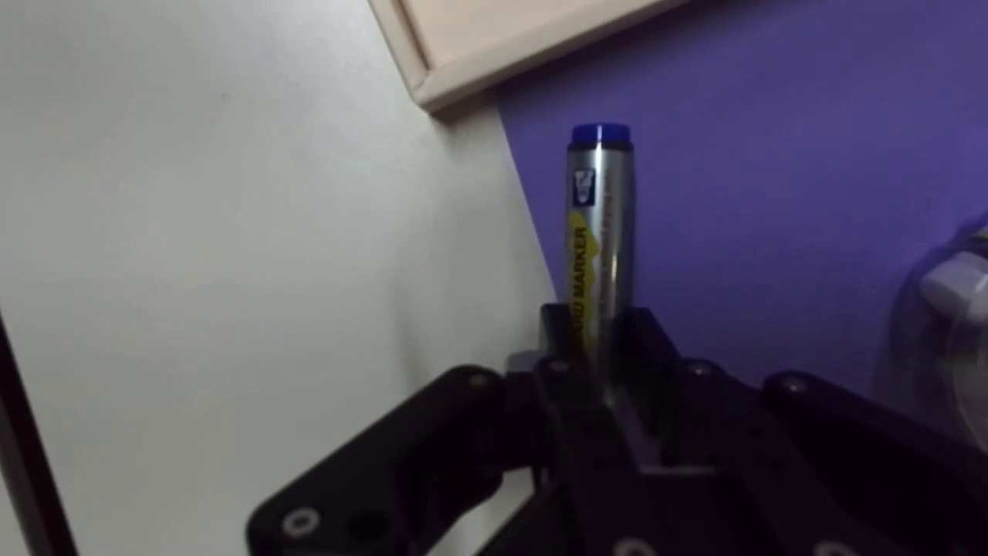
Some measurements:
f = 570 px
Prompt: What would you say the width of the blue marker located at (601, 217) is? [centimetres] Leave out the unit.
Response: 2

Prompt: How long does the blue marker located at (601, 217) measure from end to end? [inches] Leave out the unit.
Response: 3

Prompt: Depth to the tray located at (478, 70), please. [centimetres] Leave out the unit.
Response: 16

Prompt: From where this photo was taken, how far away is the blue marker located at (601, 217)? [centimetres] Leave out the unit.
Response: 16

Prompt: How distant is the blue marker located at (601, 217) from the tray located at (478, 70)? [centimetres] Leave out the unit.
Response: 5

